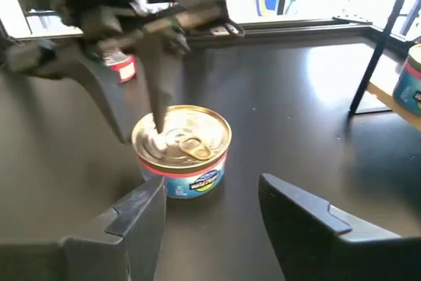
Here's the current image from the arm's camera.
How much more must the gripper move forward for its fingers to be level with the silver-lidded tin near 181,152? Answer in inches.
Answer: 3 in
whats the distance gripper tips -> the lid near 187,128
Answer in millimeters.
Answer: 111 mm
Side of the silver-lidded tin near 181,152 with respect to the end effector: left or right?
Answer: Left
